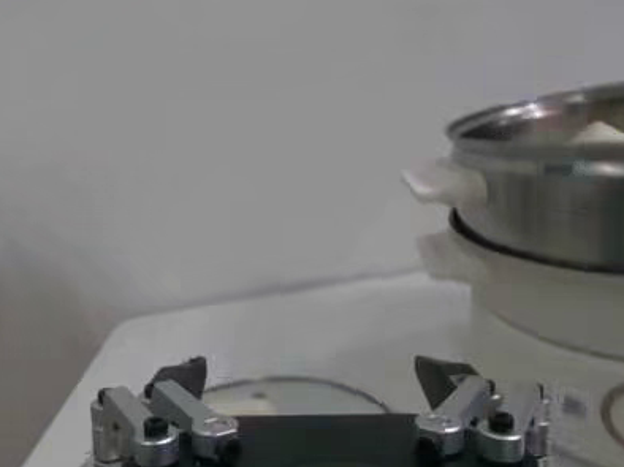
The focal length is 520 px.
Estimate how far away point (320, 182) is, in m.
0.678
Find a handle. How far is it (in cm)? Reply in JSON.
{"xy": [444, 182], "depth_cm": 35.8}
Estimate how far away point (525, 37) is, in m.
0.621
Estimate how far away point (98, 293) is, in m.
0.724
